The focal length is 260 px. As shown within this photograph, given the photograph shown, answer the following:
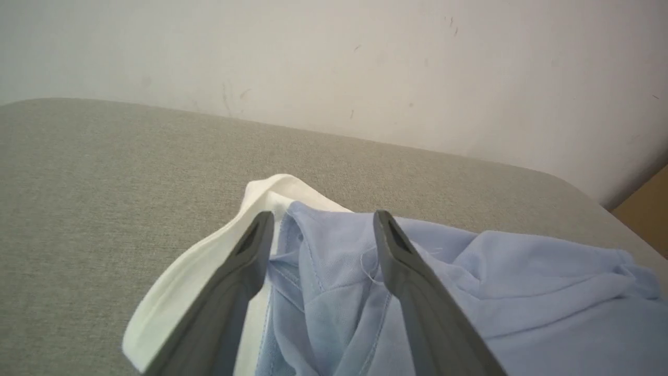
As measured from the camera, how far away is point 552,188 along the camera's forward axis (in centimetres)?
44.7

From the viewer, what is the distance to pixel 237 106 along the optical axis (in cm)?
53.5

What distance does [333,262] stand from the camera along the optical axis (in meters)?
0.16

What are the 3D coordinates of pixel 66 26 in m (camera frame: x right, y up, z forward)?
(-0.455, 0.268, 0.410)

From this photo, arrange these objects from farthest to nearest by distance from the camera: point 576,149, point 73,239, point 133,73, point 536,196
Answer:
point 576,149
point 133,73
point 536,196
point 73,239

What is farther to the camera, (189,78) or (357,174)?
(189,78)

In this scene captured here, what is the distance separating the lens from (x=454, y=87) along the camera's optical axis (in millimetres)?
554

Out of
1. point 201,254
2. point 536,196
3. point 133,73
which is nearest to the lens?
point 201,254

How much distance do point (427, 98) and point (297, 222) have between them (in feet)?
1.63

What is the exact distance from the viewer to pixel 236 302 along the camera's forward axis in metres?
0.07

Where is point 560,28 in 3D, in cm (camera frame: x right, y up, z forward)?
(46.6, 31.3, 49.4)

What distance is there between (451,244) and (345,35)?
1.349 feet

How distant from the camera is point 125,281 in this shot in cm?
16.7

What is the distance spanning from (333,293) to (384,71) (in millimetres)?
481

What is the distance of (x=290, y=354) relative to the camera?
0.14 meters

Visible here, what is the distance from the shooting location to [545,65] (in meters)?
0.54

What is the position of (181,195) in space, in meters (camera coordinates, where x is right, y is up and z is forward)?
(-0.137, -0.012, 0.234)

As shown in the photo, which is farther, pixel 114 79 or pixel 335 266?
pixel 114 79

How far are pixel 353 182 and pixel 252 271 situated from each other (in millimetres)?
240

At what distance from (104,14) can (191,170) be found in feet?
1.26

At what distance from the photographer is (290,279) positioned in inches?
6.54

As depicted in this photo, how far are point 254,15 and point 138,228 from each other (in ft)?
1.31
